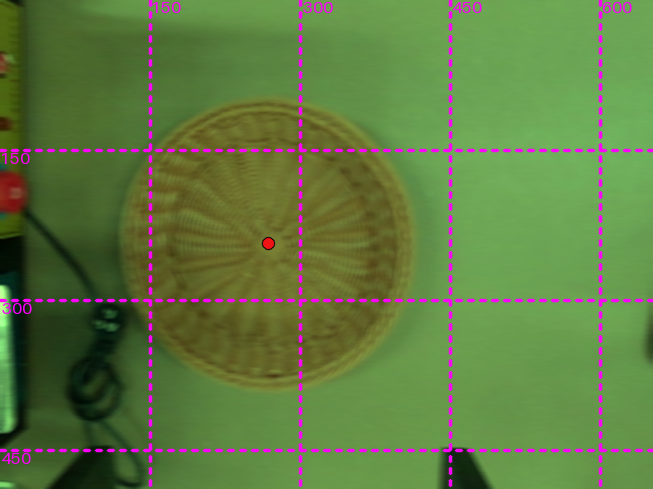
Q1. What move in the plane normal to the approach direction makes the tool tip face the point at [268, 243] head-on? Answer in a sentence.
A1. Translate 44 millimetres to the left and 19 millimetres up.

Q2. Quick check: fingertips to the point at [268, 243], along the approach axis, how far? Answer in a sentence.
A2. The point at [268, 243] is 431 millimetres ahead.

